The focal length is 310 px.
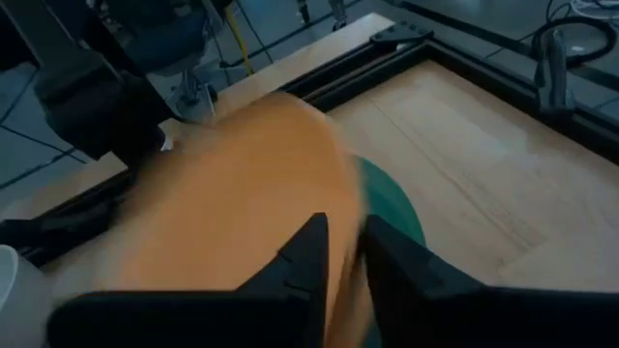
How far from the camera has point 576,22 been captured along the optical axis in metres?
1.443

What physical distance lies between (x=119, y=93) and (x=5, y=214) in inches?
14.79

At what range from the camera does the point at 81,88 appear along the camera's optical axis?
29.2 centimetres

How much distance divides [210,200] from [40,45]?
0.281 m

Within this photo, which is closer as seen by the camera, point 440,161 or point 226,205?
point 226,205

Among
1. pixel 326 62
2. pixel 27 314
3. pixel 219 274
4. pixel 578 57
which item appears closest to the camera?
pixel 219 274

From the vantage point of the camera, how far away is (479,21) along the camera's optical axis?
1.803 meters

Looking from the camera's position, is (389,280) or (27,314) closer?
(389,280)

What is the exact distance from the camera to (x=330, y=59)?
0.466m

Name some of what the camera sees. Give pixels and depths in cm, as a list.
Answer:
- orange bowl [232,202]: 16.5 cm

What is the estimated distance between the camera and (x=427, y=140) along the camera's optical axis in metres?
0.312

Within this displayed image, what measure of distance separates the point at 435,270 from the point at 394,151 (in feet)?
0.855

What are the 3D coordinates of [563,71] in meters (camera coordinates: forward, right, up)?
(0.266, 0.214, 0.088)

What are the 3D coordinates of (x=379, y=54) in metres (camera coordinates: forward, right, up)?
(0.422, 0.091, 0.161)

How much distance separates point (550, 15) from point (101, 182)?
2.018 meters

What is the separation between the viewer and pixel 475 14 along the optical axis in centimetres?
186.9

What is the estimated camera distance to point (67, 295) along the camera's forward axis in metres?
0.335

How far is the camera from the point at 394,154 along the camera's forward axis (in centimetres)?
31.6
